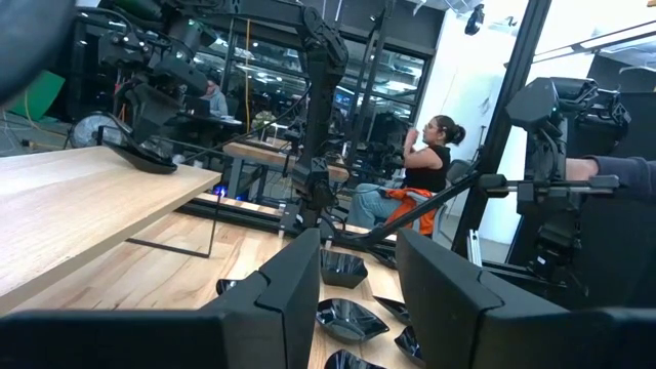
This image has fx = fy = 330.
Q: Check whether the plate seen at (150, 163) lies at a greater depth than pixel (161, 237).
A: No
Q: Compare the depth of pixel (172, 66) and pixel (562, 53); which is closer to the camera?
A: Pixel (172, 66)
Q: Is pixel (254, 76) less than 300 centimeters out from the lens?
A: No
Q: Need to know if pixel (625, 31) is further from the camera than pixel (416, 90).
A: No
Q: Checking: how far is pixel (72, 88) from my camera right now (centimetres)?
A: 435 centimeters
Q: Compute the norm of the vector from the plate seen at (150, 163) to pixel (416, 90). In centimetres, please.
A: 402 centimeters
